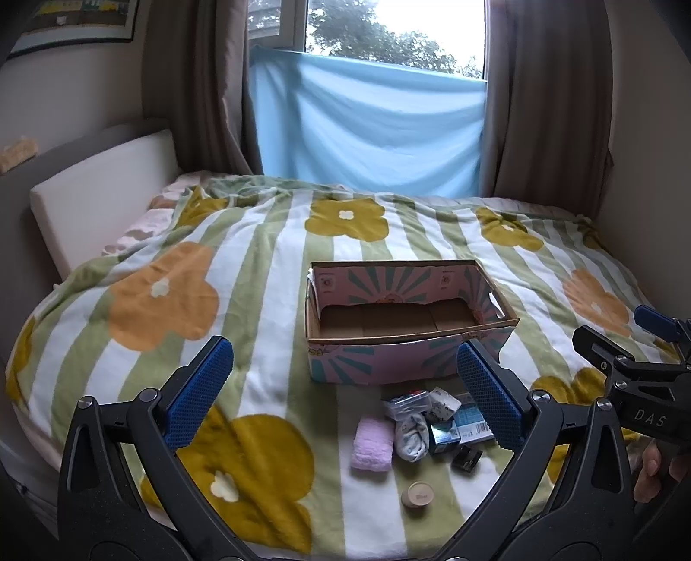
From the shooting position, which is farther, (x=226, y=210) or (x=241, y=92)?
(x=241, y=92)

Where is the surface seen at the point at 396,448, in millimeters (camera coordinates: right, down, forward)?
(65, 237, 277)

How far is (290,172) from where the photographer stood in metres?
1.22

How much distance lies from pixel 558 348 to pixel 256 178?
1.05 metres

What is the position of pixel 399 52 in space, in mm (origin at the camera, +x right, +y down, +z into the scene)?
(243, -965, 912)

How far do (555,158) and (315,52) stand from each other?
4.034 feet

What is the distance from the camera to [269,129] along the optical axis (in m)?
1.10

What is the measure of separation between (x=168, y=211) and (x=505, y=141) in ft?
4.36

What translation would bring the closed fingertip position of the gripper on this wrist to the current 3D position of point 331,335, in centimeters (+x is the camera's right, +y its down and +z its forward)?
(-2.4, 8.8, 31.5)

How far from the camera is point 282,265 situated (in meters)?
0.57

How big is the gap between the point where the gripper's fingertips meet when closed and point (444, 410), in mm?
269

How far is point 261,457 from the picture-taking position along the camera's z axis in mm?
267

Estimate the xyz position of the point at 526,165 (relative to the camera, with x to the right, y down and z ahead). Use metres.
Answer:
(0.824, -0.450, 0.952)

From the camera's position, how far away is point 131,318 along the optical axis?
374mm

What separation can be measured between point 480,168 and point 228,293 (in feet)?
3.99

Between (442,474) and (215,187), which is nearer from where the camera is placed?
(442,474)

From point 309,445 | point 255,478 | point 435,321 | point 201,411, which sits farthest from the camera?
point 435,321

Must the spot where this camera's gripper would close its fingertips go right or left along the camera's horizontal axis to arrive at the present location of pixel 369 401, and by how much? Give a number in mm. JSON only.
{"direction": "right", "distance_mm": 35}

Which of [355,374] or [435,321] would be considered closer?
[355,374]

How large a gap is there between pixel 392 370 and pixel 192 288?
1.326ft

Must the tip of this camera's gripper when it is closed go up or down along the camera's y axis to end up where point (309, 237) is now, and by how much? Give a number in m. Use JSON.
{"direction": "up", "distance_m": 0.103}

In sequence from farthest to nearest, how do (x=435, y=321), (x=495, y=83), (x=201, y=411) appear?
(x=495, y=83) → (x=435, y=321) → (x=201, y=411)

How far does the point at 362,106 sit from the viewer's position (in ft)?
3.42

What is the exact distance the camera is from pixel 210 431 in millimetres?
291

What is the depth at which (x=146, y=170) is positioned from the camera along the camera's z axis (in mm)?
701

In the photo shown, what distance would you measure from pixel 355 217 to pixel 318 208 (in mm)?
137

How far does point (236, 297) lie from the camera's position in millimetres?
485
